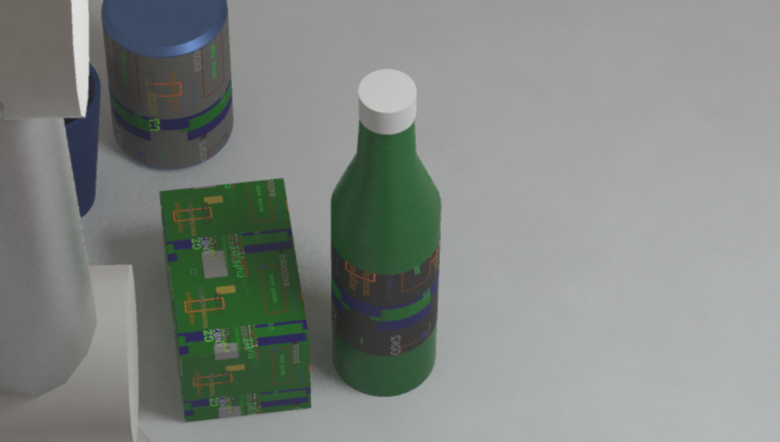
How much distance separates the camera from the can @ (168,79)? -> I'd say 5.5 feet.
Can you tell how far the bottle @ (384,248) is from the camera? -> Looks like 5.0 feet.
Checking: how far is the box @ (235,300) from my camera right now? -> Maybe 5.2 feet.
please estimate depth for point (189,217) -> 5.4 feet.
how far away is point (181,249) from the camera in this shot -> That's 5.3 feet.
If I'm looking through this camera, how far away is point (751,307)? -> That's 5.5 feet.
